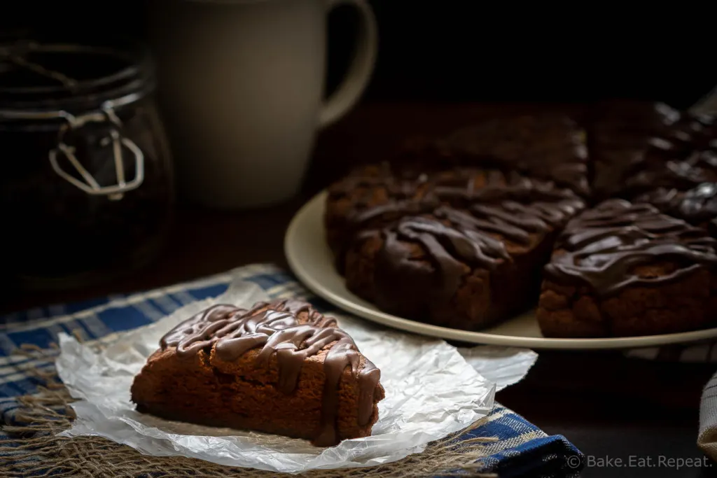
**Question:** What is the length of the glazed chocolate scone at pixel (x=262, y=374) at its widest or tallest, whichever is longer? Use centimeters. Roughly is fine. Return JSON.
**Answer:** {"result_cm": 10}

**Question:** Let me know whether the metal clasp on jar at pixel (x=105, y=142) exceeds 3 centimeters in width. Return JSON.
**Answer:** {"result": true}

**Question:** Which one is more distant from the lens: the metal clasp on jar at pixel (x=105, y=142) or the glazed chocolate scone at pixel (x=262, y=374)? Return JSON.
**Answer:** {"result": "metal clasp on jar"}

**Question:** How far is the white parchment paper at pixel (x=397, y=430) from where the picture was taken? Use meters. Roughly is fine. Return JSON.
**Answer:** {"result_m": 0.52}

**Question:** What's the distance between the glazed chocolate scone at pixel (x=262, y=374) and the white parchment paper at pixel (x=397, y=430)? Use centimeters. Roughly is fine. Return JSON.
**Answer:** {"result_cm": 6}

